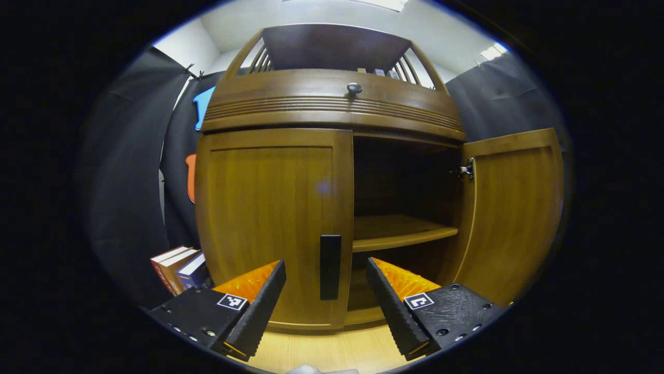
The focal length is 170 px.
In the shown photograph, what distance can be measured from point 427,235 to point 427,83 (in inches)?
51.01

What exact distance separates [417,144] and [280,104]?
0.26 metres

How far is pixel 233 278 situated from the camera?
0.23m

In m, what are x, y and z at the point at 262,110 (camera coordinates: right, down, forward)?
(-0.107, -0.142, 0.224)

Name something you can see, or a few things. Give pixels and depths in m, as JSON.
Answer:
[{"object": "brown wooden shoe cabinet", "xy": [332, 111], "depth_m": 0.235}, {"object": "round knob", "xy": [355, 88], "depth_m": 0.225}, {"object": "black vertical handle", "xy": [330, 267], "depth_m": 0.232}, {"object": "shelf", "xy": [399, 230], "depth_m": 0.322}]

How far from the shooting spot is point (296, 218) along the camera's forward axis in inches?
9.17

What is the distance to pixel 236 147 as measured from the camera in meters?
0.22

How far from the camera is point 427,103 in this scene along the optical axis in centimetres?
25.7

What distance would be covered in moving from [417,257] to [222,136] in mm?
618

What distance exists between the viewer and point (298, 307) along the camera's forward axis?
0.793 ft

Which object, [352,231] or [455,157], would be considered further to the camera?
[455,157]

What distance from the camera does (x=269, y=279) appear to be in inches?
4.08

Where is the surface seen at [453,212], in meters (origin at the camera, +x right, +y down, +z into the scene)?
(0.286, 0.062, 0.302)

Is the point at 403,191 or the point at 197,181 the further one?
the point at 403,191

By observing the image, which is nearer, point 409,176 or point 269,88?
point 269,88

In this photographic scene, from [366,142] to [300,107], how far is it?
5.48 inches

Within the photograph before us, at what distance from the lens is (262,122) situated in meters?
0.22

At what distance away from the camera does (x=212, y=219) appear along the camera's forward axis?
0.22 meters
